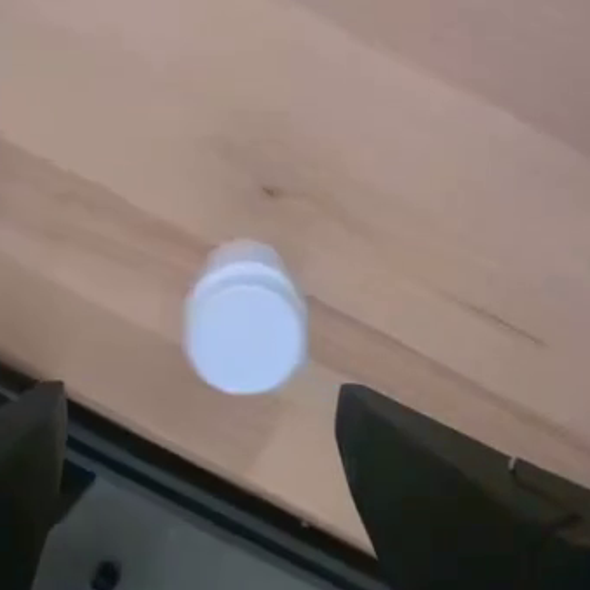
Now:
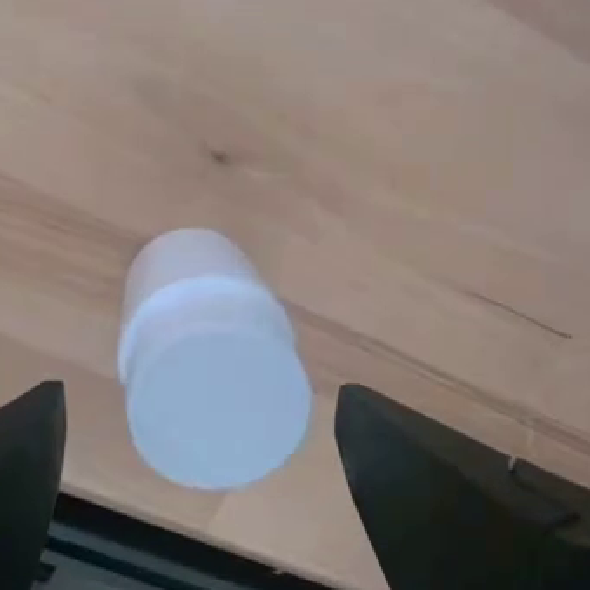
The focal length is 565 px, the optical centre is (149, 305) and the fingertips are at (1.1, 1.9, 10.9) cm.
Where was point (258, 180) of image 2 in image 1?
[300, 209]
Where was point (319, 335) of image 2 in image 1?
[336, 323]
